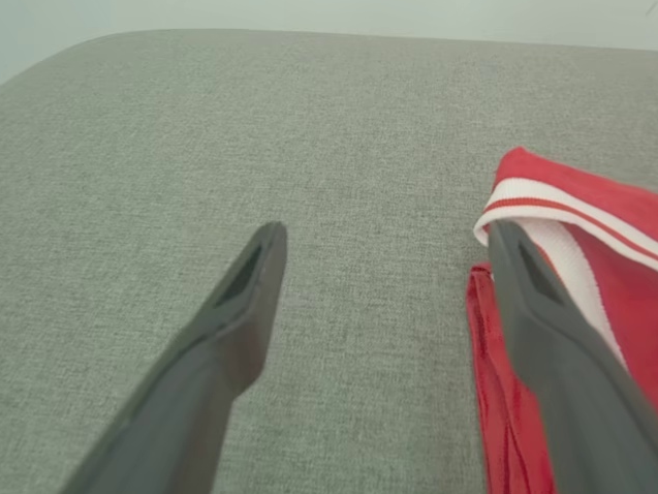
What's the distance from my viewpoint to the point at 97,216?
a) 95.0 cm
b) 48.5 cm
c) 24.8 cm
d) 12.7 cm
c
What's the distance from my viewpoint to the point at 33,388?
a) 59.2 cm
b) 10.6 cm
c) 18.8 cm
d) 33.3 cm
c
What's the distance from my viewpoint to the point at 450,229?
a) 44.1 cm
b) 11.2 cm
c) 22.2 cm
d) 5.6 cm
c
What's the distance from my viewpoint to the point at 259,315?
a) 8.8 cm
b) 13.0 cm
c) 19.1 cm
a
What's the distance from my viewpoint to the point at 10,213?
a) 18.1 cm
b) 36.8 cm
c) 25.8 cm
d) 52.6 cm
c
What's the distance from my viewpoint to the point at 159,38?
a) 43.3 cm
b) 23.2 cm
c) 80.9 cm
a
